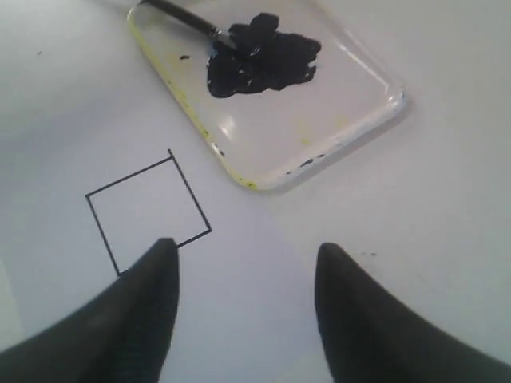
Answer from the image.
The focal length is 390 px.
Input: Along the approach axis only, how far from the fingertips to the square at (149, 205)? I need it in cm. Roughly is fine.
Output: Looks like 21 cm.
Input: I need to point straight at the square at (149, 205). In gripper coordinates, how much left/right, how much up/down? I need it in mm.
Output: To line the gripper up with the square at (149, 205) in its own frame, it should move 88 mm left and 71 mm down.
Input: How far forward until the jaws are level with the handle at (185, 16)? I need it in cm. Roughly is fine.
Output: 34 cm forward.
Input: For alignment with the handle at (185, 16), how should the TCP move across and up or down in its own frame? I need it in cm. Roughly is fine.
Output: To line the gripper up with the handle at (185, 16) in its own frame, it should move 7 cm left and 8 cm up.
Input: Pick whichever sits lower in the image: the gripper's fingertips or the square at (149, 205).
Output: In the image, the gripper's fingertips appear lower than the square at (149, 205).
